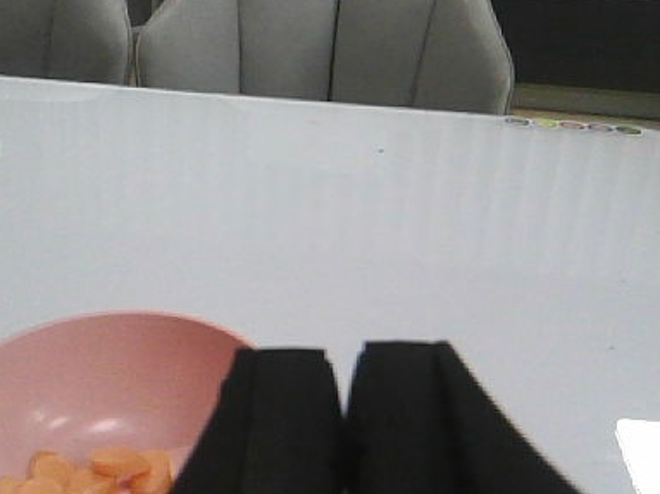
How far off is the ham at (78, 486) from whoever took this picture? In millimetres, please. Its depth is about 353 millimeters.
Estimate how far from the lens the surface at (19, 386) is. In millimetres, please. Around 371 millimeters.
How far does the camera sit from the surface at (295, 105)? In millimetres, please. About 852 millimeters from the camera.
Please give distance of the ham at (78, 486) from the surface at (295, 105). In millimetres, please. Around 557 millimeters.
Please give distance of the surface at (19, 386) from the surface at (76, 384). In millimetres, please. Straight line: 25 millimeters.
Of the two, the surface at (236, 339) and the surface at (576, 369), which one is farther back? Probably the surface at (576, 369).
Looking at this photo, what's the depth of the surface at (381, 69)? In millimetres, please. I'd estimate 1120 millimeters.
